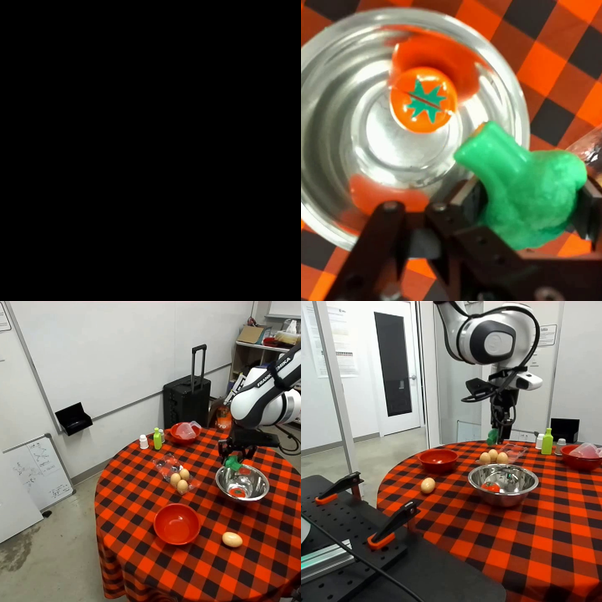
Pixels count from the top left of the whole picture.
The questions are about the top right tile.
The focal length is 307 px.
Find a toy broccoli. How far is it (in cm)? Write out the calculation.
Position in the image: (535, 190)
Opposite edges: (472, 172), (571, 213)
Size in the image = √((571 - 472)² + (213 - 172)²) = 107 px
Real size ≈ 4.9 cm
Depth = focal length · real size / size in the image = 307 · 4.9 / 107 = 14.1 cm
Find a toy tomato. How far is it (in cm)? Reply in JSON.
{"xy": [422, 102], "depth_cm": 24.3}
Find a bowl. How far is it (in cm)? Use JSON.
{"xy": [318, 137], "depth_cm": 25.2}
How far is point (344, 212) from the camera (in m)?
0.254
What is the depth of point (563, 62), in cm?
31.3
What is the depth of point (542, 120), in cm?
32.8
